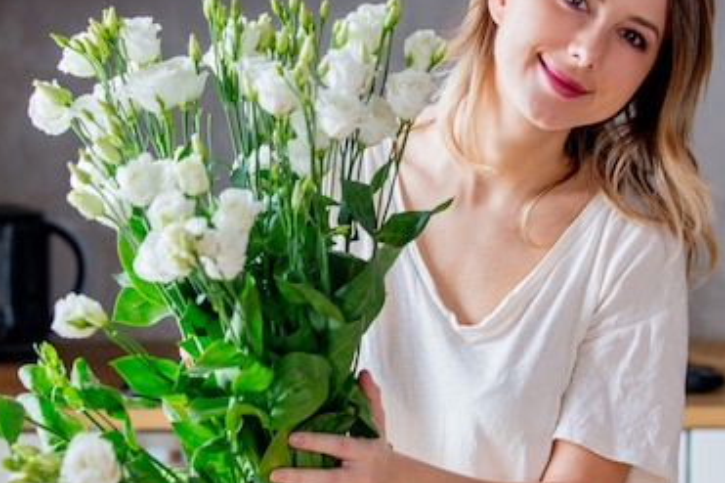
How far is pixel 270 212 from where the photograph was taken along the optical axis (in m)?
1.12

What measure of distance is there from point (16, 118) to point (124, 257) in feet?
6.85

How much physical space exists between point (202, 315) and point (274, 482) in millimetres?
116

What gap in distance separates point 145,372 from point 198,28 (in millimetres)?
2128

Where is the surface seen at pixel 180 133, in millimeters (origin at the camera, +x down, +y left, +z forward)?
(-203, 344, 3349)

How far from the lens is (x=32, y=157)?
3213 mm

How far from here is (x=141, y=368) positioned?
1.13m

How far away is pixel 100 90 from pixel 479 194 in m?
0.64

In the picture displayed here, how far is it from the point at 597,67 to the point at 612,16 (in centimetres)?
5

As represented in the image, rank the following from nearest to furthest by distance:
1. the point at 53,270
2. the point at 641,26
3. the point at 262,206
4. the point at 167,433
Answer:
the point at 262,206 → the point at 641,26 → the point at 167,433 → the point at 53,270

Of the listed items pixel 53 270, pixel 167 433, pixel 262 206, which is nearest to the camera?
pixel 262 206

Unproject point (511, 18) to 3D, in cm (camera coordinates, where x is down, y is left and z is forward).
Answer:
(-20, -13, 155)

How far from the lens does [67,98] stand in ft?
3.63

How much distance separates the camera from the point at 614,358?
1.57m

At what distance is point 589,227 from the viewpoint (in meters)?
1.63

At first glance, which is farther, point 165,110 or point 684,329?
point 684,329

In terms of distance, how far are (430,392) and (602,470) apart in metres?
0.17

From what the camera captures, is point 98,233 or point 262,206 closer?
point 262,206

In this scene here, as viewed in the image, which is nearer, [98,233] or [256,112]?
[256,112]

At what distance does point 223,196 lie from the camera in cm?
100

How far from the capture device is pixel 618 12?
1493 millimetres

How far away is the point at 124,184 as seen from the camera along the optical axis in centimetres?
102

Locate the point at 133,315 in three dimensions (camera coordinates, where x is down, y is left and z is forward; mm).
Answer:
(50, 155, 1201)
